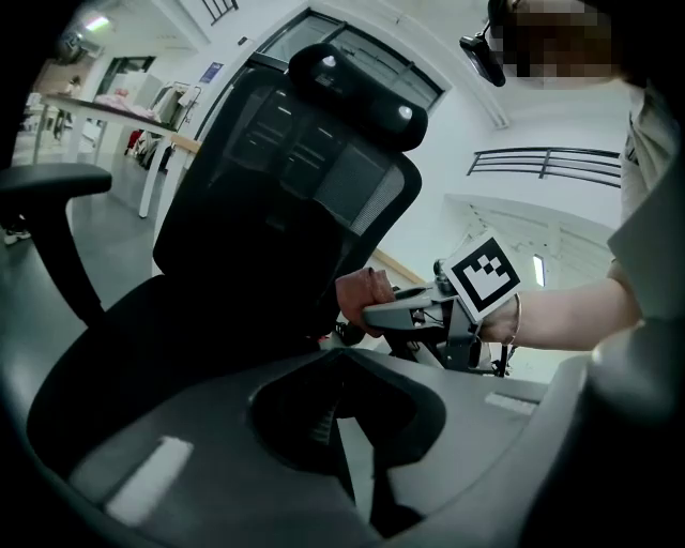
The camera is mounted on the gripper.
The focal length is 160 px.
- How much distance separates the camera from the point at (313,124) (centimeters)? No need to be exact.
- Approx. 28 cm.
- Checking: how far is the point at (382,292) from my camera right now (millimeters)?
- Approx. 225 mm.
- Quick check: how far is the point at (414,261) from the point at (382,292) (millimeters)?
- Approx. 3362 mm.
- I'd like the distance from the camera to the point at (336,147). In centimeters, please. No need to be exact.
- Approx. 31 cm.
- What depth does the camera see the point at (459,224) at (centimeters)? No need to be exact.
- Approx. 304 cm.
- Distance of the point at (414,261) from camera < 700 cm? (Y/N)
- Y.
